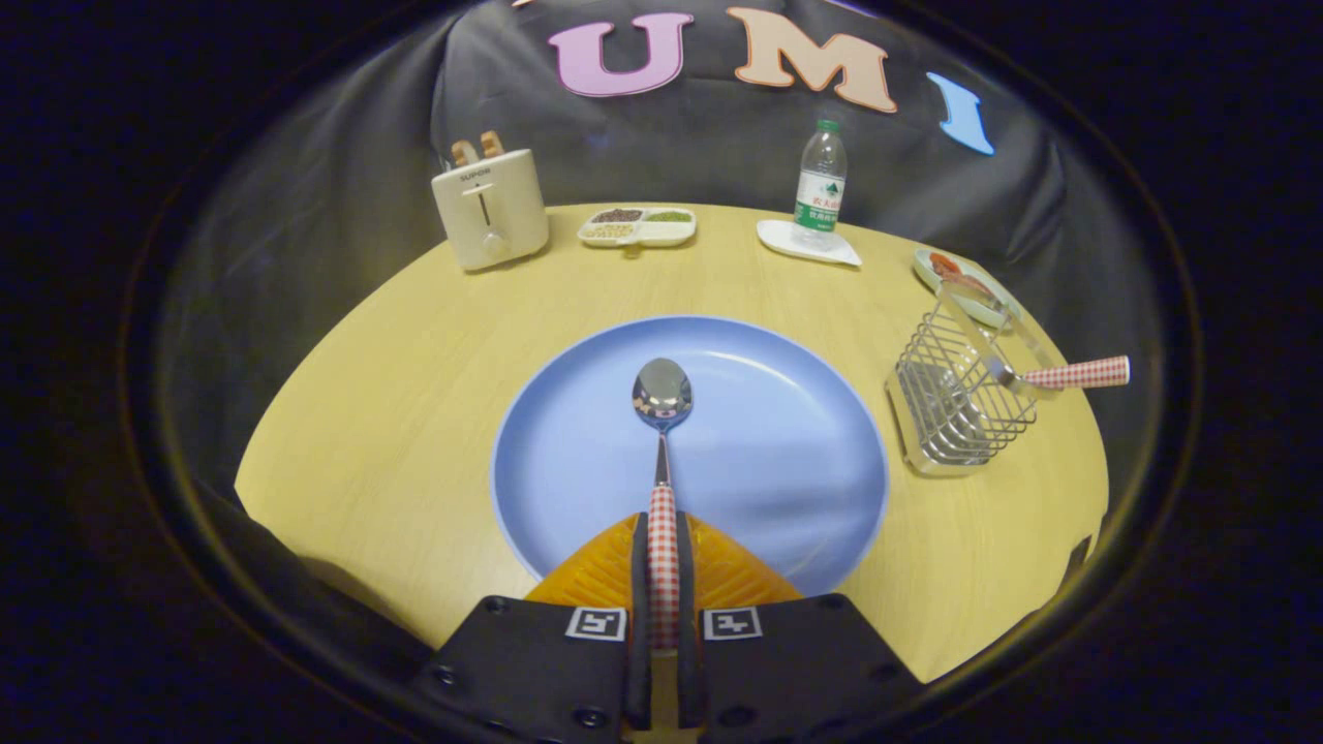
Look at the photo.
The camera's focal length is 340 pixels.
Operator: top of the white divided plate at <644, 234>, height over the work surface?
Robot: 0.021 metres.
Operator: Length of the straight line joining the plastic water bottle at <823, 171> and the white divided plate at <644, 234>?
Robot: 0.257 metres.
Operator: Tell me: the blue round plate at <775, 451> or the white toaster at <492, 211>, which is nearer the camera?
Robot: The blue round plate.
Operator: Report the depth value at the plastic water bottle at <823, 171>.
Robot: 0.311 metres.
